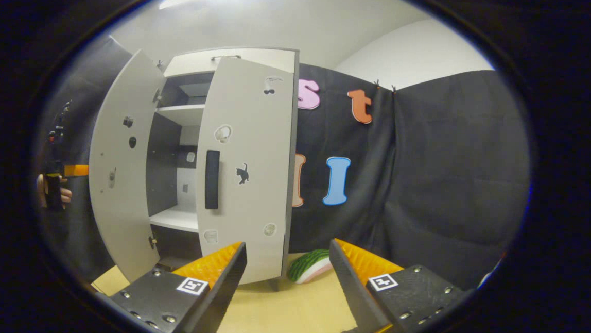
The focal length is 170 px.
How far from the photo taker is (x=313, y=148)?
91.3cm

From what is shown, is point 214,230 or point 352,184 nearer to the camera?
point 214,230

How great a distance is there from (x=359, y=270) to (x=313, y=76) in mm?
1118

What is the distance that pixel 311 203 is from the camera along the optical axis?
923 millimetres

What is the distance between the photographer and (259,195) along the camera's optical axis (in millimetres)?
438

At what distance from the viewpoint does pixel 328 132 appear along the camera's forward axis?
3.046 ft

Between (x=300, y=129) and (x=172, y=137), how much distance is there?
662mm

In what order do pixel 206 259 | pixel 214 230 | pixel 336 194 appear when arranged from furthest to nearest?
pixel 336 194, pixel 214 230, pixel 206 259

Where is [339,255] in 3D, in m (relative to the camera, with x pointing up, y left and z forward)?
(-0.084, -0.038, 0.117)

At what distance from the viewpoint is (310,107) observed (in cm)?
89.7

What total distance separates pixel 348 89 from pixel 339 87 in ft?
0.239

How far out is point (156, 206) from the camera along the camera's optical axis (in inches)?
18.68

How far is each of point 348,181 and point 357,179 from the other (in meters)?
0.071

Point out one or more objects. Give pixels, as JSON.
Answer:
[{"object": "bench", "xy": [284, 315]}, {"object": "cabinet", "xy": [196, 161]}]

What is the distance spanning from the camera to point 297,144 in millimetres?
889

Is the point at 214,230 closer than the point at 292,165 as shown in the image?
Yes

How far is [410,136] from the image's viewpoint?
3.047 feet

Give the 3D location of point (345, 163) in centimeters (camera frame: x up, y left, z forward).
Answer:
(2.2, -30.6, 97.2)
